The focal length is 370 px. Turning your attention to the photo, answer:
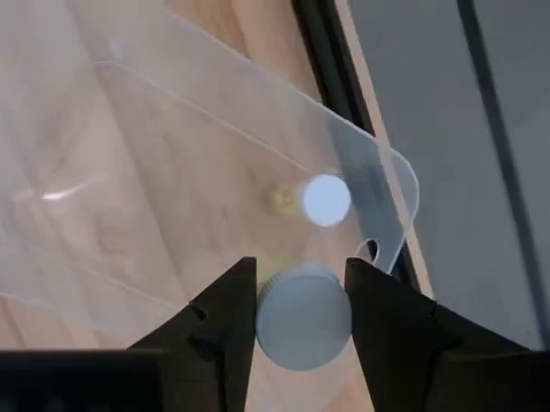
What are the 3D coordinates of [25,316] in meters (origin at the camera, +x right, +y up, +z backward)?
(-0.140, -0.062, -0.206)

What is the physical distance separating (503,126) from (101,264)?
0.597m

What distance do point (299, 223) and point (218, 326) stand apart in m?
0.196

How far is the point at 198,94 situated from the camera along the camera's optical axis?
9.35 inches

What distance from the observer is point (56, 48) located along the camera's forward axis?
0.700 ft

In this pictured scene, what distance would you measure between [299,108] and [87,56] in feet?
0.445

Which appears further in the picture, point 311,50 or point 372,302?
point 311,50

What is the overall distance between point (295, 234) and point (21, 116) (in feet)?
0.591

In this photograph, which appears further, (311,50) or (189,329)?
(311,50)

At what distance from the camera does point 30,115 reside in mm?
210

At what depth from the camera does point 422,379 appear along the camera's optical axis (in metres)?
0.064

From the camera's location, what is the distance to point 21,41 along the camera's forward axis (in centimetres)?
20.8

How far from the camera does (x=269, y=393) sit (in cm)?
25.9

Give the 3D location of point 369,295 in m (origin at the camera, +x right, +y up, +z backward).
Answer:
(0.022, -0.021, -0.086)

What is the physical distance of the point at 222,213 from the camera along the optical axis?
9.59 inches

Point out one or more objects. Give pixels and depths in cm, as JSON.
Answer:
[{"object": "white-capped bottle", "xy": [303, 317], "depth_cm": 8.9}]

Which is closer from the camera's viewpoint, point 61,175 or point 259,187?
point 61,175

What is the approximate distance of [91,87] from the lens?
0.219 metres
